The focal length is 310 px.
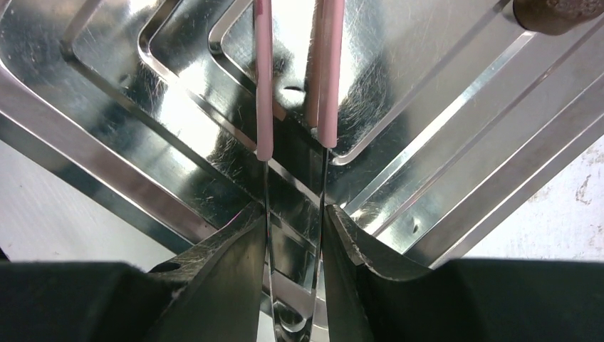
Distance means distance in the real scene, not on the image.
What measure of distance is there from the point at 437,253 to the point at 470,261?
0.159 m

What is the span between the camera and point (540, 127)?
0.164m

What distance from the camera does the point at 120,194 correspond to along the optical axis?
0.484 feet

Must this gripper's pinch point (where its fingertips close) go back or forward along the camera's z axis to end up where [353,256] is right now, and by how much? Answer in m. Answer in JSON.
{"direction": "back", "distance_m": 0.069}

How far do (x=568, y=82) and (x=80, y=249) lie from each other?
27.0cm

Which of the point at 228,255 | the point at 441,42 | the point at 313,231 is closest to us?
the point at 228,255

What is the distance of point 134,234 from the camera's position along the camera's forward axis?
0.532 feet

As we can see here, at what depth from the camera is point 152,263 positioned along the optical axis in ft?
0.552

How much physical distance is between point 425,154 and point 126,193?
0.503ft

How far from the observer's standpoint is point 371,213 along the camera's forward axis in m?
0.172

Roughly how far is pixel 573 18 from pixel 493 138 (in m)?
0.060

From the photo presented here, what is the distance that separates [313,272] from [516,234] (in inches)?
4.99

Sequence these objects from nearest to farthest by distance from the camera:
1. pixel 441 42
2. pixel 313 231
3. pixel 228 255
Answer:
pixel 228 255 < pixel 441 42 < pixel 313 231

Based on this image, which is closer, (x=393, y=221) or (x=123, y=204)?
(x=123, y=204)

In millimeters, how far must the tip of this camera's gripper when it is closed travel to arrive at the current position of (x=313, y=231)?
30

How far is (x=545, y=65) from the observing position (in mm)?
154

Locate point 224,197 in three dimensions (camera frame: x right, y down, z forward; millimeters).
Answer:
(-39, 14, 160)

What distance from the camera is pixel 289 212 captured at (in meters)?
0.167

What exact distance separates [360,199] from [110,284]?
146mm

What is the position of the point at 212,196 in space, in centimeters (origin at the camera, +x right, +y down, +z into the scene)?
(-4.5, 1.3, 15.9)

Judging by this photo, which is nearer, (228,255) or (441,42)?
(228,255)

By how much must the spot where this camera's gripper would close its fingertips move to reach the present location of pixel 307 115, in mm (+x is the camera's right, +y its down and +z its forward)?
(7, -45, 1)

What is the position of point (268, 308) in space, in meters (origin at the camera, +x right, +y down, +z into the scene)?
(-0.018, 0.080, 0.179)

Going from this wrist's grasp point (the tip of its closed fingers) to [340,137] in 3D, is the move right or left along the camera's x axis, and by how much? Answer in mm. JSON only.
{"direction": "right", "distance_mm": 24}

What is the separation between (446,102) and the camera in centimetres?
15.5

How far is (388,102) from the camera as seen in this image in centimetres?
15.2

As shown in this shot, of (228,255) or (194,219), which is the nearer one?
(228,255)
